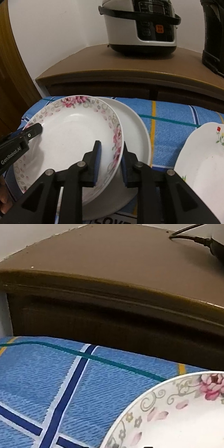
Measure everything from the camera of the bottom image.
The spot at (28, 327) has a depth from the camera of 0.29 metres.
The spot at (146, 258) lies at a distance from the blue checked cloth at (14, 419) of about 0.25 metres.
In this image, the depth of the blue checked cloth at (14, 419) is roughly 0.14 metres.
